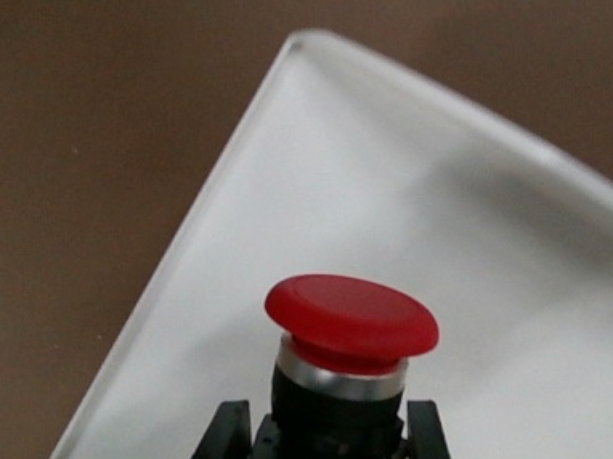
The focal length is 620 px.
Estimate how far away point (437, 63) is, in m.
0.36
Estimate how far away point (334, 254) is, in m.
0.22
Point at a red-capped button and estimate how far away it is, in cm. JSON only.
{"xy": [352, 324], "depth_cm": 12.5}
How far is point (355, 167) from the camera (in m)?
0.22
